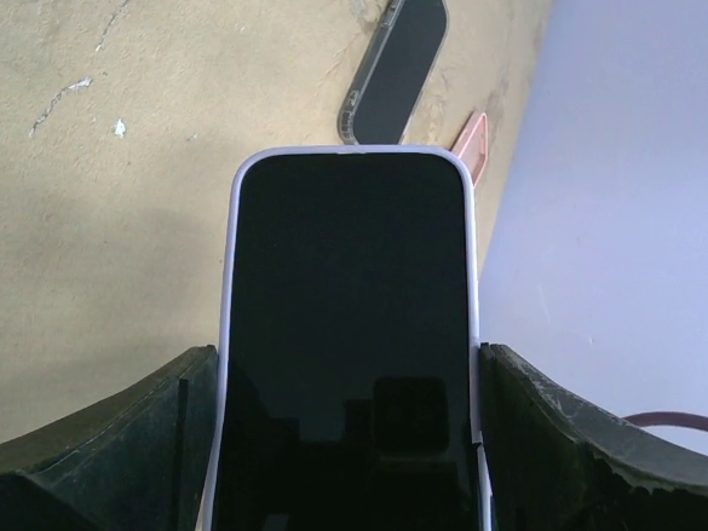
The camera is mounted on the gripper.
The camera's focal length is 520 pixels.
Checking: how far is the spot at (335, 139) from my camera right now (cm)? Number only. 34.1
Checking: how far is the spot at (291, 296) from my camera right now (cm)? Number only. 15.0
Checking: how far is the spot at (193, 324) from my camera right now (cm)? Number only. 27.0
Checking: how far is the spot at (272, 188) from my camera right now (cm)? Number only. 15.2
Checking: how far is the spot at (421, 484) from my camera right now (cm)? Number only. 14.3
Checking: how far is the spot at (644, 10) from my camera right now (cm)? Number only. 71.2
